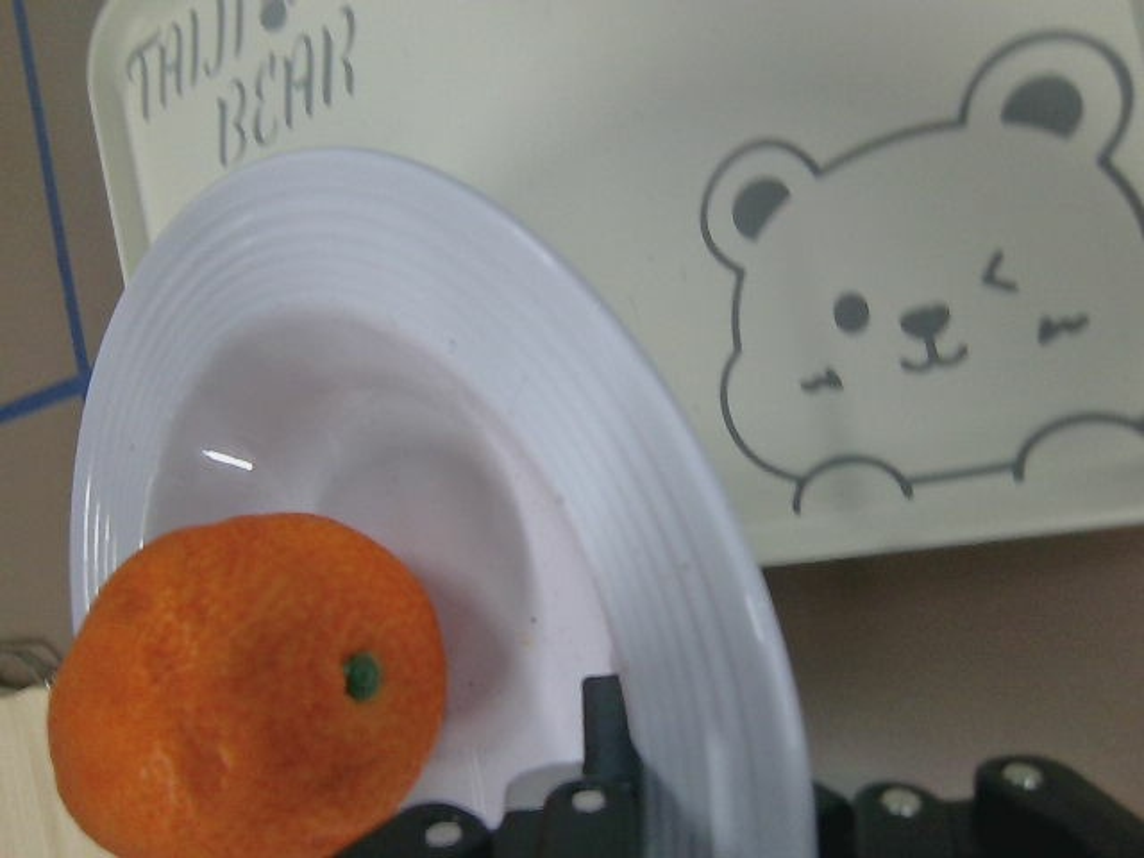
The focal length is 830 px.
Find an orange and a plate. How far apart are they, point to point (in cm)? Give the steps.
Orange: pixel (247, 705), depth ≈ 15.4 cm
Plate: pixel (344, 340), depth ≈ 17.3 cm
Gap in the image plane ≈ 7.1 cm
Depth gap = 17.3 - 15.4 = 1.9 cm
Distance = √(gap in the image plane² + depth gap²) = √(7.1² + 1.9²) = 7.3 cm
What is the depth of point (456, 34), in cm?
27.5
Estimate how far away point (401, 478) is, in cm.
19.5
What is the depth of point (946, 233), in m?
0.21
